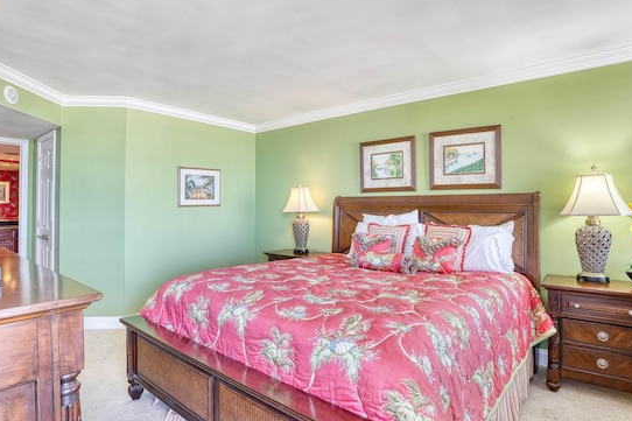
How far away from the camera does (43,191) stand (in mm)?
4599

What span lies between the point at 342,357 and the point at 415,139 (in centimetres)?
290

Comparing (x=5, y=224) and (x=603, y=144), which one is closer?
(x=603, y=144)

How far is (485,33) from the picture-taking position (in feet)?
8.36

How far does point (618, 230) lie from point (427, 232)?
4.77 feet

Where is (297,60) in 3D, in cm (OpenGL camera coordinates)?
(-15, 127, -308)

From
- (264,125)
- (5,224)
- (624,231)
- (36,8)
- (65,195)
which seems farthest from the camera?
(5,224)

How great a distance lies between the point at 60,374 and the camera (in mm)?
1153

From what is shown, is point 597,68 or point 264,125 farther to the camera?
point 264,125

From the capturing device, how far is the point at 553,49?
2.78 meters

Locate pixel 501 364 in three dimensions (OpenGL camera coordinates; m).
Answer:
(1.04, -0.85, -2.02)

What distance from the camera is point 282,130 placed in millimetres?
5196

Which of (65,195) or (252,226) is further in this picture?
(252,226)

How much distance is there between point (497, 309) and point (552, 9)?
1895mm

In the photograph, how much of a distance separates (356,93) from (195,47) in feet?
5.83

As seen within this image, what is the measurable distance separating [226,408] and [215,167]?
3.67 meters

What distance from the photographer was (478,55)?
292 cm

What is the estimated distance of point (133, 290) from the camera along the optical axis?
4.32 m

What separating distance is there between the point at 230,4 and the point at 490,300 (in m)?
2.39

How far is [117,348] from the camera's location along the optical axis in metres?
3.65

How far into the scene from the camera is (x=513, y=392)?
88.0 inches

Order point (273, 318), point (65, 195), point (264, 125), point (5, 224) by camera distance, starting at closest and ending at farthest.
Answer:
point (273, 318)
point (65, 195)
point (264, 125)
point (5, 224)

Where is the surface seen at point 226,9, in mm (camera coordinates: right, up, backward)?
(-556, 1258, -2302)
